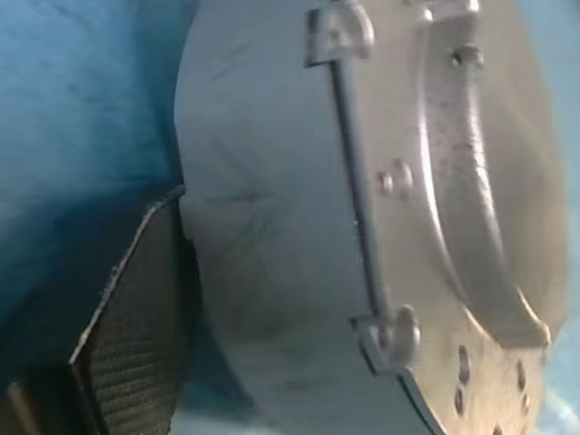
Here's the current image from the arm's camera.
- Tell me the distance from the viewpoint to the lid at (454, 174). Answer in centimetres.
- 8.2 centimetres
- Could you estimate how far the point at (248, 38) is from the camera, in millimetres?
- 80 millimetres
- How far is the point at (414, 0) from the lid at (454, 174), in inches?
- 1.0 inches
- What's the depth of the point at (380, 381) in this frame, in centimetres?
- 7.5 centimetres
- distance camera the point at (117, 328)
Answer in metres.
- 0.070 metres
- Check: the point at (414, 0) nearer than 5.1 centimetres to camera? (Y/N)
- N
